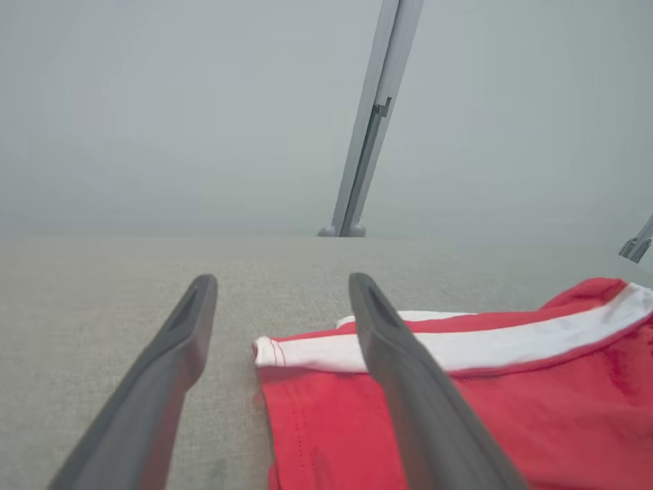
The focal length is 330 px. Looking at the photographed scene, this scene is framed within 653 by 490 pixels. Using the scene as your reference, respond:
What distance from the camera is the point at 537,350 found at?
24.6cm

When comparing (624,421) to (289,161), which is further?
(289,161)

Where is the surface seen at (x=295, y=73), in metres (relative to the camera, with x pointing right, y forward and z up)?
(-0.051, 0.558, 0.282)

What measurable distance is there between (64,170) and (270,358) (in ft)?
1.723

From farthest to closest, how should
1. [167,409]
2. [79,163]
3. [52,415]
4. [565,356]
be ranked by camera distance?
[79,163] > [565,356] > [52,415] > [167,409]

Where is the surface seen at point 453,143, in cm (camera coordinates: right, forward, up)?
(26.2, 73.4, 21.0)

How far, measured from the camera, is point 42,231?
1.720ft

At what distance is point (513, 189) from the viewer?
84.7 cm

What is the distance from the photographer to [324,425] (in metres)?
0.178

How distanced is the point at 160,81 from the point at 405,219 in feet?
1.860

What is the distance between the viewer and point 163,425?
0.196 ft

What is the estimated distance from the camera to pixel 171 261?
300 millimetres

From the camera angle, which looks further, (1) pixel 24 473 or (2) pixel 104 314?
(2) pixel 104 314

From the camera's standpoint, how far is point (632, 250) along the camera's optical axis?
1102mm

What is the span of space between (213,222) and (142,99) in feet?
0.782

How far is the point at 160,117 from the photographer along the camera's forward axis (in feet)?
1.685

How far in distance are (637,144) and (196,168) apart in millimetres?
1052

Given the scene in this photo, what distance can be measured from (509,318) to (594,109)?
0.774m

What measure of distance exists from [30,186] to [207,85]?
33.0cm

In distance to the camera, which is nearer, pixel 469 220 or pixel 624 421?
pixel 624 421

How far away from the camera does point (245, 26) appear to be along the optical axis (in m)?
0.499

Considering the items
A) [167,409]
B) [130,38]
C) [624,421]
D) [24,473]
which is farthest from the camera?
[130,38]

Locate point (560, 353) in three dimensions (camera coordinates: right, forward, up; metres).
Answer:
(0.166, 0.248, -0.078)
